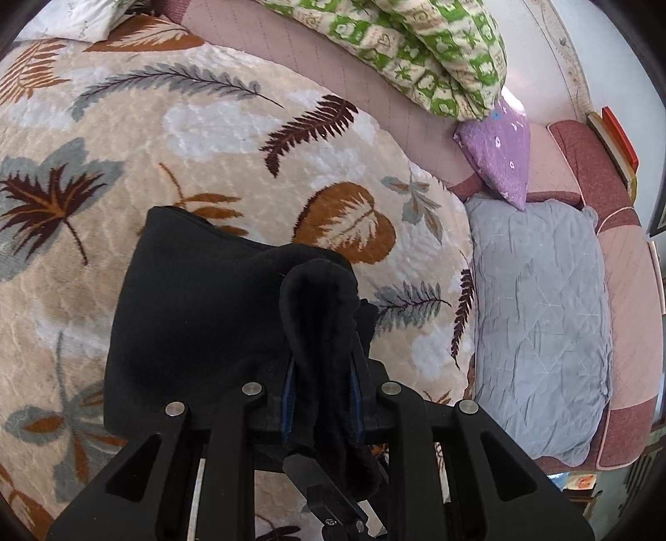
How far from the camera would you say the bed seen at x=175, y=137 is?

Relative to the camera, the bed seen at x=175, y=137 sits at a depth of 189 mm.

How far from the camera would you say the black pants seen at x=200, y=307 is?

Relative to the camera, the black pants seen at x=200, y=307 sits at a depth of 144 mm.

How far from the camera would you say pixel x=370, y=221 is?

Relative to the camera, pixel x=370, y=221 sits at a depth of 319 mm.

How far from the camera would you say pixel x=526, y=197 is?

Relative to the camera, pixel x=526, y=197 sits at a depth of 448 mm.

